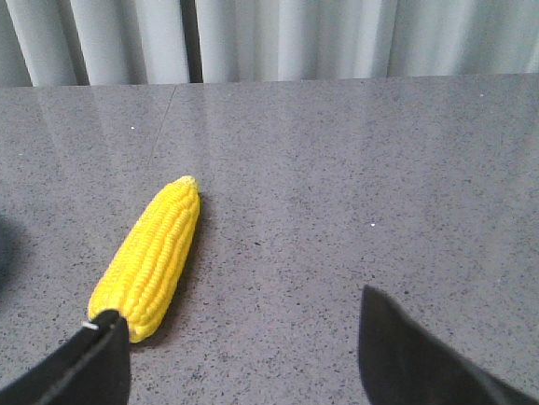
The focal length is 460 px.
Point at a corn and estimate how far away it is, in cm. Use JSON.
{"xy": [138, 284], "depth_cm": 30.5}
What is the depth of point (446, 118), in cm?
56.3
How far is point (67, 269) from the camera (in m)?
0.38
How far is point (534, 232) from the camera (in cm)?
39.4
